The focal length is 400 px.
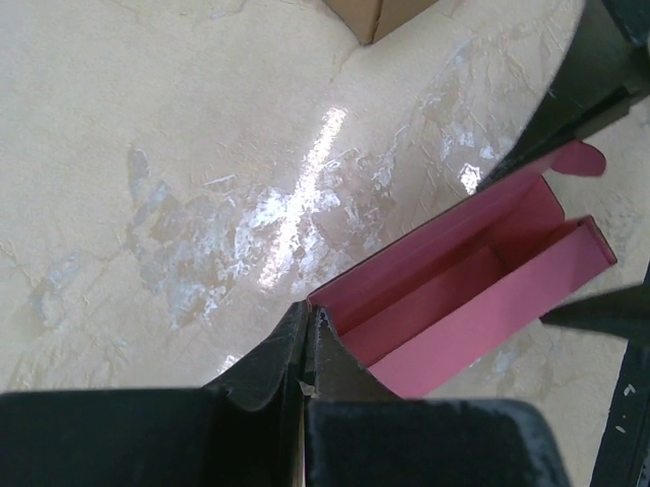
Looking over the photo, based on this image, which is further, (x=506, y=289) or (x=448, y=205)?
(x=448, y=205)

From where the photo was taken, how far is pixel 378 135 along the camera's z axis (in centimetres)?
25.7

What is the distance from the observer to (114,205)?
0.802ft

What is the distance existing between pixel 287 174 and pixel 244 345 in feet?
0.36

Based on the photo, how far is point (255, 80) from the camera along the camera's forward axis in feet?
0.85

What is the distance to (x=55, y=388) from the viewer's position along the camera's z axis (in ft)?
0.75

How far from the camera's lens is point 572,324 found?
0.17 m

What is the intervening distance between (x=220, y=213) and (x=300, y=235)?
0.168ft

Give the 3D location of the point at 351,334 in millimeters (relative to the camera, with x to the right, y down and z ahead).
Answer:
(12, 51, 231)

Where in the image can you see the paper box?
(477, 284)

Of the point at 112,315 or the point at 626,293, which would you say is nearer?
the point at 626,293

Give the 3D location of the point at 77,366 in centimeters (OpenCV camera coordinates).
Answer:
(-15.0, 7.1, 23.2)

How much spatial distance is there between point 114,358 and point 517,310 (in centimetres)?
22.2

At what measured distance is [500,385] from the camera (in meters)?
0.24

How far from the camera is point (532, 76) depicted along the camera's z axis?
0.27 metres

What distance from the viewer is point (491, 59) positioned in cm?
26.8

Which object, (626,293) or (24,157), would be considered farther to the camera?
(24,157)

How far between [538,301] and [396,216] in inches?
4.15
